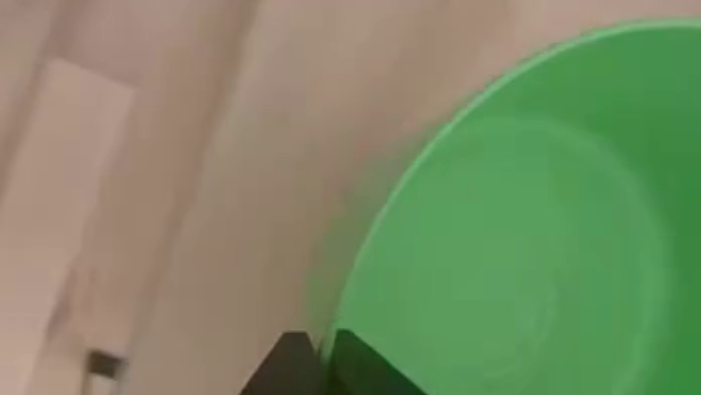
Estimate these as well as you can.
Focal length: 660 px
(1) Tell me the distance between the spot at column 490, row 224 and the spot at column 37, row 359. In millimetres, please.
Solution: 250 millimeters
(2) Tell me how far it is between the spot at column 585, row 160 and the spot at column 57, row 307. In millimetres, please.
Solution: 254 millimeters
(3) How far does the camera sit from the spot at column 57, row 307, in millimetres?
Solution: 305 millimeters
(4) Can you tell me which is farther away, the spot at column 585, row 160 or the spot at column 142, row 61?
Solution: the spot at column 142, row 61
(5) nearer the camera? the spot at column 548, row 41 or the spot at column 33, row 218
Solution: the spot at column 548, row 41
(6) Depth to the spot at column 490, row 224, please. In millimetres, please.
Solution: 155 millimeters
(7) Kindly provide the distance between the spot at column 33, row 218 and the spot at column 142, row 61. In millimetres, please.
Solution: 94 millimeters
